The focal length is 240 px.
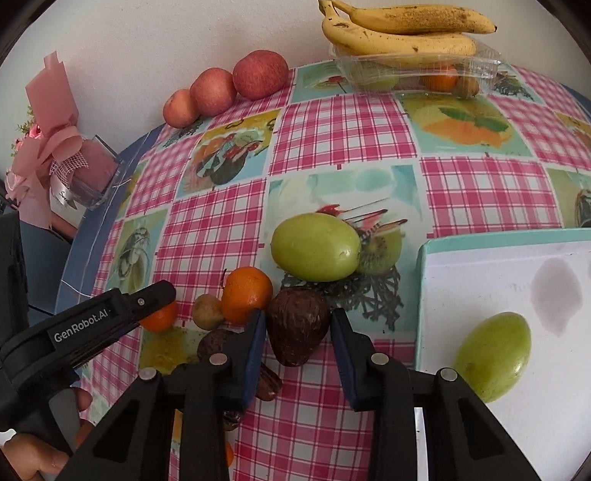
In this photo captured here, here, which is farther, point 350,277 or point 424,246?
point 350,277

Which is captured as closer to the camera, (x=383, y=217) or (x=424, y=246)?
(x=424, y=246)

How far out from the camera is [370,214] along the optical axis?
151 millimetres

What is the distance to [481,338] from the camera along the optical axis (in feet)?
0.234

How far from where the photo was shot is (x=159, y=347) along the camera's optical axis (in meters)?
0.165

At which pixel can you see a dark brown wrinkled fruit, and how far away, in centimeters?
(296, 336), 10.9 centimeters

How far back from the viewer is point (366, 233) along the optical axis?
5.78 inches

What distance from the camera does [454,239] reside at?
0.096 m

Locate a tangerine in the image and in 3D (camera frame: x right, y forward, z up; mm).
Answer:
(247, 293), at (-27, 126, -29)

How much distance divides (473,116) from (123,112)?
63.5 cm

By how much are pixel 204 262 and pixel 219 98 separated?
245 millimetres

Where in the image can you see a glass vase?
(100,172)

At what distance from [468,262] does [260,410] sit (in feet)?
0.511

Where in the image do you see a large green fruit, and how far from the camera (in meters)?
(316, 247), 0.119 meters

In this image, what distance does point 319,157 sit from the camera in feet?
0.604

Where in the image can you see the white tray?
[426,298]

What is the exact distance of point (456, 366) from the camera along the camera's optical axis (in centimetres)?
7.5

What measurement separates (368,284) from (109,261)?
13.08 inches

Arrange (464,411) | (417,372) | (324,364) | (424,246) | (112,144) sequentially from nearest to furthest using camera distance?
(464,411)
(417,372)
(424,246)
(324,364)
(112,144)

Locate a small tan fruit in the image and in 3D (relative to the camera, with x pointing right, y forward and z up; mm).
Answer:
(207, 311), at (-57, 140, -45)

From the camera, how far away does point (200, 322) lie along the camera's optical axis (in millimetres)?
140

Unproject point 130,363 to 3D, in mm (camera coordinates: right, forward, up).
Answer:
(-168, 169, -121)

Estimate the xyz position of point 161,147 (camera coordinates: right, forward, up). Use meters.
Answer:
(-0.229, 0.333, 0.162)
